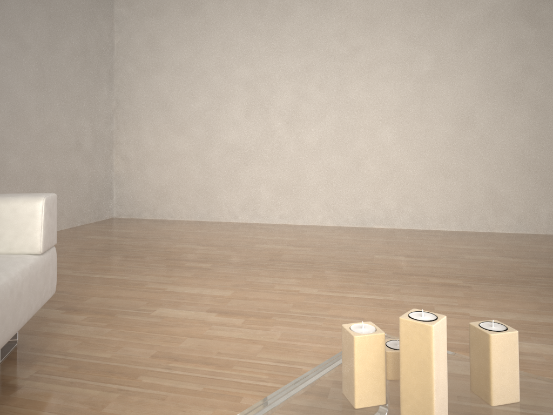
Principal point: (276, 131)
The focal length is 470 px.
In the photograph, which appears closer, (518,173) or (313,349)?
(313,349)

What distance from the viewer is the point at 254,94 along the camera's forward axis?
4.76m

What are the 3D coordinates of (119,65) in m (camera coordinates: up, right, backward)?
(0.72, -1.72, -5.19)

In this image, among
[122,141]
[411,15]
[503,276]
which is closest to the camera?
[503,276]

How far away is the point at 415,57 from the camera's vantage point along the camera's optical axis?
14.3ft

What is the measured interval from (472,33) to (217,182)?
281 centimetres

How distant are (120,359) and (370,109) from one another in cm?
329

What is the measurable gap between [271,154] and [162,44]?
5.51 feet

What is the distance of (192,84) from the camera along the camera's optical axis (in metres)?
4.95

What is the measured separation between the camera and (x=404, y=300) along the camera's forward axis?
231 cm

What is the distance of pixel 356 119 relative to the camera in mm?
4485

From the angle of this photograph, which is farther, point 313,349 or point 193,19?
point 193,19

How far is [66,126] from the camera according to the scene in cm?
445

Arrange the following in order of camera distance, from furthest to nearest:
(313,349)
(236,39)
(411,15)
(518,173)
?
(236,39) → (411,15) → (518,173) → (313,349)

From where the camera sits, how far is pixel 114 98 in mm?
5188

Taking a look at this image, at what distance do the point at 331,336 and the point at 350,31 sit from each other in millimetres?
3231

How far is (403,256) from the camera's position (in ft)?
10.6

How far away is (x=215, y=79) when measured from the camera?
488 centimetres

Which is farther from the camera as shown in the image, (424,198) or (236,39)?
(236,39)

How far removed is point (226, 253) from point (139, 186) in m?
2.05

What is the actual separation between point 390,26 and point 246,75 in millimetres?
1481

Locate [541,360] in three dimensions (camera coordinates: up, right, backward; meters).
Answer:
(-0.80, 0.93, -1.66)

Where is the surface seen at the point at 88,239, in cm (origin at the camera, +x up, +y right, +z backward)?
(-89, -155, -390)
